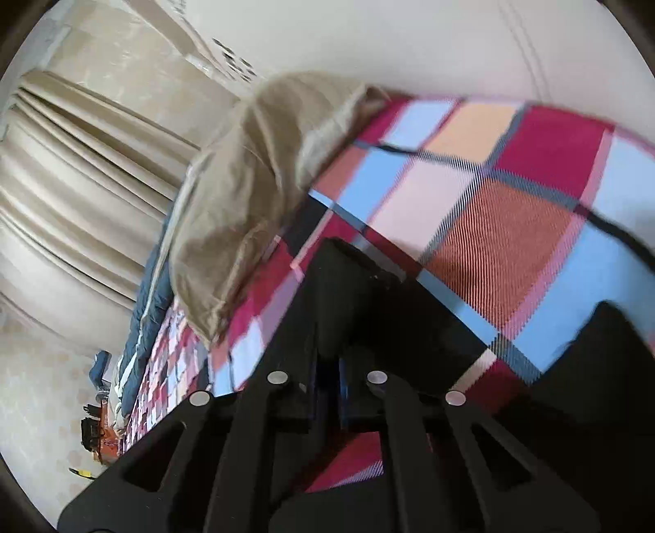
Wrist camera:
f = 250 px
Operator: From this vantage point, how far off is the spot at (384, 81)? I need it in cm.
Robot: The range from the camera to the spot at (384, 81) is 24.2cm.
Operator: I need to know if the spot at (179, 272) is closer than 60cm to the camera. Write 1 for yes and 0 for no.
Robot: 1
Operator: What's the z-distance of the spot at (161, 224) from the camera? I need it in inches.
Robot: The spot at (161, 224) appears at a camera distance of 51.2in.
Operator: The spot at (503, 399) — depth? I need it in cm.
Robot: From where the picture was taken, the spot at (503, 399) is about 6.8cm away.
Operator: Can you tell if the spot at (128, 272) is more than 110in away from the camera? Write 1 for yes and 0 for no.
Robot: 0
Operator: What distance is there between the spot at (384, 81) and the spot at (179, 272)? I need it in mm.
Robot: The actual distance between the spot at (384, 81) and the spot at (179, 272) is close to 353mm.
